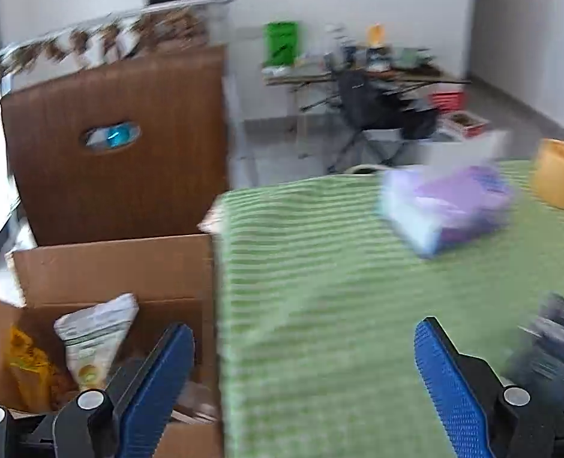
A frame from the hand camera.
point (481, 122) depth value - 2.39 metres
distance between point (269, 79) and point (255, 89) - 0.45 metres
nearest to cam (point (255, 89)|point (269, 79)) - Point (269, 79)
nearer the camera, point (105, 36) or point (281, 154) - Point (105, 36)
